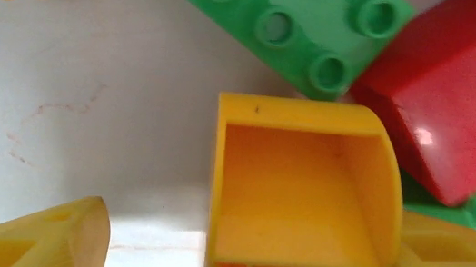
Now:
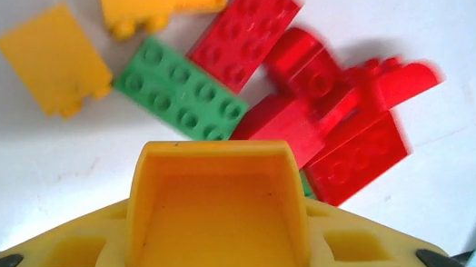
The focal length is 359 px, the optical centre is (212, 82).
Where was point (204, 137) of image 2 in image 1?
[304, 67]
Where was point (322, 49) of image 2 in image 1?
out of view
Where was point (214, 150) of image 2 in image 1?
moved
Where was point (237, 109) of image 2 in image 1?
[387, 14]
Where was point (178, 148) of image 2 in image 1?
moved
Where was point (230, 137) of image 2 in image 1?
[357, 78]
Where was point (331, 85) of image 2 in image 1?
out of view
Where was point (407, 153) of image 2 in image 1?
out of view
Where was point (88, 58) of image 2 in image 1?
out of view
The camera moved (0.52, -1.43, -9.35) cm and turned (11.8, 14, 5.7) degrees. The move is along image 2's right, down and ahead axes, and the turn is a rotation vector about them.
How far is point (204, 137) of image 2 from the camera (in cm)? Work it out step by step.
In image 1: (304, 67)
Lens distortion: small
Corrected for the turn = (304, 67) rotated by (-11.8, -14, -5.7) degrees = (216, 136)
Parallax in x = 216 - 204 = 12 px
Pixels from centre = 216 - 212 = 4 px
Depth = (focal length × move right - pixels from centre × move ahead) / parallax = (359 × 0.52 - 4 × (-9.35)) / 12 = (186.68 - (-37.4)) / 12 = 224.08 / 12 = 18.7 cm
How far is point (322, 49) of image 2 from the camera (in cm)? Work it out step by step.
In image 1: out of view, so can't triangulate
Depth ≈ 19.3 cm
